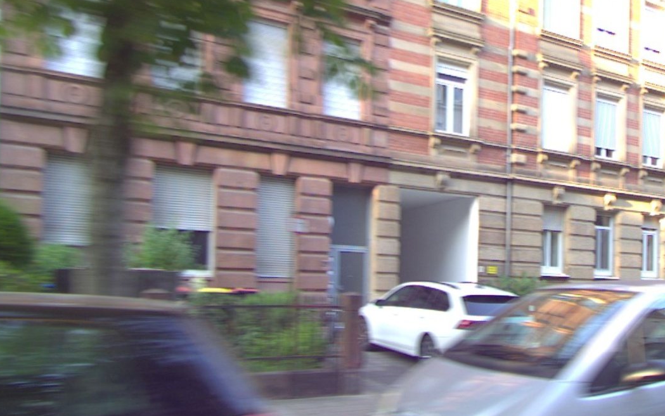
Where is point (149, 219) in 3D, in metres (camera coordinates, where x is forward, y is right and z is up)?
(12.08, -3.22, -0.23)

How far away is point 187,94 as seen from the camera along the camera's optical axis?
4.61 metres

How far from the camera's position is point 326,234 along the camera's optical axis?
15.8 m

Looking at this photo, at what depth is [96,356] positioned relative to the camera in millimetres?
2821

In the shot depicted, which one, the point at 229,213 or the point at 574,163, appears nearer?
the point at 229,213

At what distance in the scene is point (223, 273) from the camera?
581 inches

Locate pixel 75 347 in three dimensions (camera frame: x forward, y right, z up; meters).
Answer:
(2.85, -1.08, -0.58)

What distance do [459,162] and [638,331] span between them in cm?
1401

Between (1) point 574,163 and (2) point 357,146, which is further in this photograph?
(1) point 574,163

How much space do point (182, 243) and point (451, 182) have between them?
770cm

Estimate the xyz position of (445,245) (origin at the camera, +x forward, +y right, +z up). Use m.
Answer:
(19.08, 3.51, -1.08)

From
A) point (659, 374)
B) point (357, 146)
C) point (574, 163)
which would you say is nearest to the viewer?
point (659, 374)

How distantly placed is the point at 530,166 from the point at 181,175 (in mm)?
9655

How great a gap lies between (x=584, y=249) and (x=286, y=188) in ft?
31.2

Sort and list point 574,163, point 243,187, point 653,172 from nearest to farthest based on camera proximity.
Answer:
point 243,187 → point 574,163 → point 653,172

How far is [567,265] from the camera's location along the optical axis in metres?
18.3

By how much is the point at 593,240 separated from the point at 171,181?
41.7 ft

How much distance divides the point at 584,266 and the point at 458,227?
4.25 m

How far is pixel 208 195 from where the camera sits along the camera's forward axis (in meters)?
15.1

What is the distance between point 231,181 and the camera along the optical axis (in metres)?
15.0

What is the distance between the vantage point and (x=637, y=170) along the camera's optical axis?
1966cm

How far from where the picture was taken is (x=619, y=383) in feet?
11.5

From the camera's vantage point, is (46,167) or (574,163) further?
(574,163)
